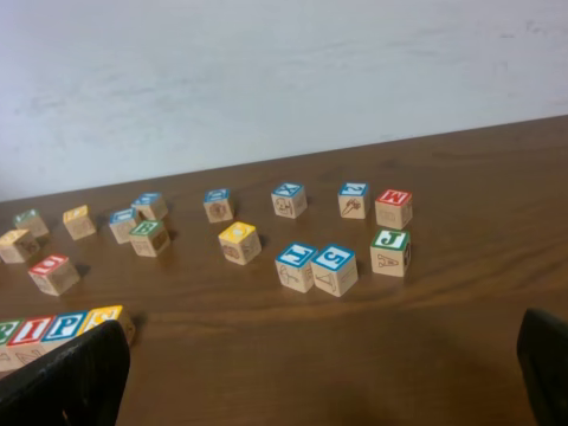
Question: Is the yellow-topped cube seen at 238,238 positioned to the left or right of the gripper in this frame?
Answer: Left

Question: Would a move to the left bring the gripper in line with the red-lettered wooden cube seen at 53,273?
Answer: Yep

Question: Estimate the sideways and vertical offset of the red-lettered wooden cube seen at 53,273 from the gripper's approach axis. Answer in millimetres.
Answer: Left by 271 mm; down by 151 mm

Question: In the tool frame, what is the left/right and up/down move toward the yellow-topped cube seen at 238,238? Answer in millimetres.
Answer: Left by 79 mm; down by 115 mm

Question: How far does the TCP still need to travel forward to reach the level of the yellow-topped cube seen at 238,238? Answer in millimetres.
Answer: 270 mm

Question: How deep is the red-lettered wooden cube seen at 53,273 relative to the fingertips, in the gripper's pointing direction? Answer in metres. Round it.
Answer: 0.26 m

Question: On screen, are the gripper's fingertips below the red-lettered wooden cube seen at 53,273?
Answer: Yep

